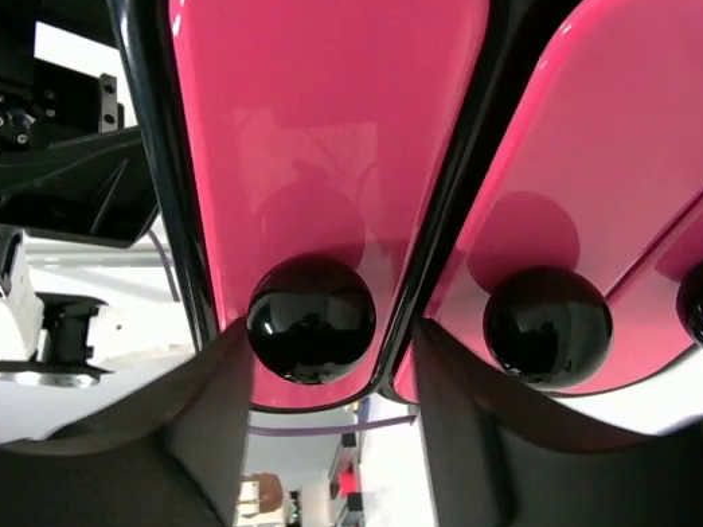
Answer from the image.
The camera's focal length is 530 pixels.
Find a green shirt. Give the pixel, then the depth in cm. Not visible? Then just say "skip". skip
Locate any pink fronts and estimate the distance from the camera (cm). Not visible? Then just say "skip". <321, 96>, 9.3 cm
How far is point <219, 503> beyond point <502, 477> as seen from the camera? Approx. 2.9 cm
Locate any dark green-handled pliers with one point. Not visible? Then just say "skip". skip
